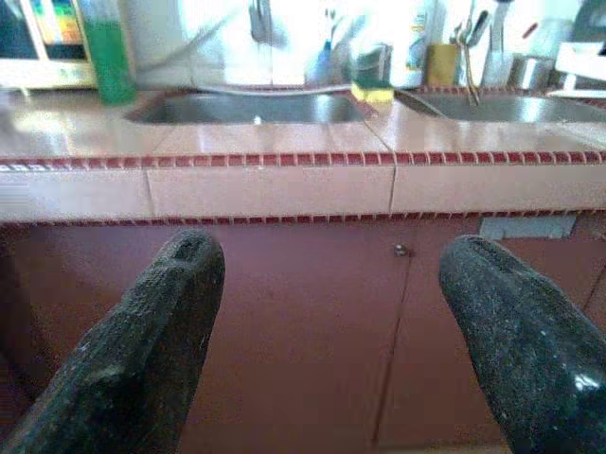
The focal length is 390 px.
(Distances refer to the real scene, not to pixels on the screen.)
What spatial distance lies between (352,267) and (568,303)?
0.513 metres

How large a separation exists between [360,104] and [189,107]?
381mm

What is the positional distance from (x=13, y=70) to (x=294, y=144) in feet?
2.023

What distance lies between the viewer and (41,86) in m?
0.732

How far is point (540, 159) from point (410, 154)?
0.509ft

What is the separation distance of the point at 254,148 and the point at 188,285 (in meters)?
0.400

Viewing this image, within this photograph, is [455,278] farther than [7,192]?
No

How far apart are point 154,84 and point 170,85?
0.040 meters

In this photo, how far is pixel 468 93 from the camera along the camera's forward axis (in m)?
0.893

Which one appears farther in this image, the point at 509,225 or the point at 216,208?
the point at 509,225

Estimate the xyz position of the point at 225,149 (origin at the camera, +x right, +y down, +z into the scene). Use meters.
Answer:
(-0.097, -0.090, 0.457)

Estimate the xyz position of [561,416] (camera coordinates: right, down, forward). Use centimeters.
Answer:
(4.0, 3.1, 6.0)

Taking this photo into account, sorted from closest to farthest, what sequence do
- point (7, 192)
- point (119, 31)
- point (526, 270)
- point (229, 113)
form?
1. point (526, 270)
2. point (7, 192)
3. point (119, 31)
4. point (229, 113)

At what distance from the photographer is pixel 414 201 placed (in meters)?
0.464

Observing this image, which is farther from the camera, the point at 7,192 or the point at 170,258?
the point at 7,192

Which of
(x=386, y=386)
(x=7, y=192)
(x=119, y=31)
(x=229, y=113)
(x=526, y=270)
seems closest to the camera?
(x=526, y=270)

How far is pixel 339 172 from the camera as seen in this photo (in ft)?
1.436

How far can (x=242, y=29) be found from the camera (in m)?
0.866

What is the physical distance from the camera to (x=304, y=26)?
2.863 ft

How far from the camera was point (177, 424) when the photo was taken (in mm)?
72

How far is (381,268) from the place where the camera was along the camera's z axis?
1.916 ft

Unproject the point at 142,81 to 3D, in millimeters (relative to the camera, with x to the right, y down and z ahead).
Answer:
(-389, -339, 901)

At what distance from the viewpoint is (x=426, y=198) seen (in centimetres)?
46.2
